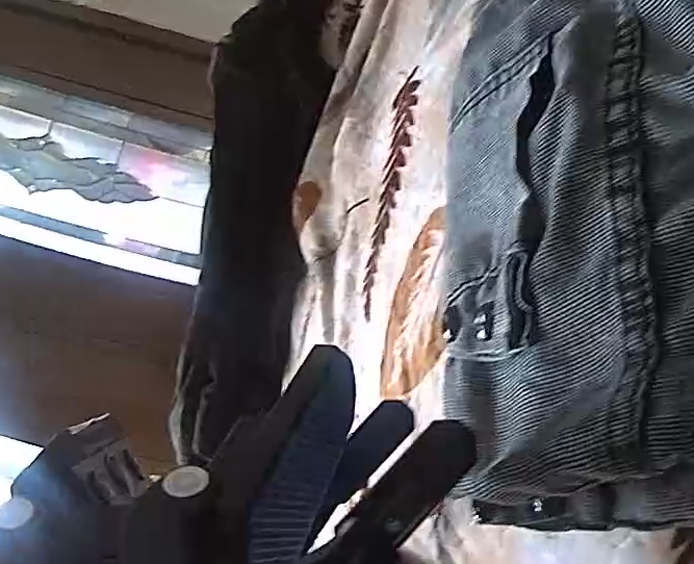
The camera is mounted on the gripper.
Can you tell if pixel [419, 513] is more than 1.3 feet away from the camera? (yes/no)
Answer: no
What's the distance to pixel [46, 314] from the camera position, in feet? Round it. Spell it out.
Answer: four feet
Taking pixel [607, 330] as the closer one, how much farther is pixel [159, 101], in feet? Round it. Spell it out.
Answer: four feet
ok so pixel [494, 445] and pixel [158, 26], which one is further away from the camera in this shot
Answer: pixel [158, 26]
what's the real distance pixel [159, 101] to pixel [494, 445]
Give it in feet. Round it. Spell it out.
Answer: five feet
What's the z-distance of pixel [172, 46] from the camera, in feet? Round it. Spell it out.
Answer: five feet
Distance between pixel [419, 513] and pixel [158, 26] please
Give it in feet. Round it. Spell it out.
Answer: five feet
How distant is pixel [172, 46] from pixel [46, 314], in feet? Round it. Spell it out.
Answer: two feet
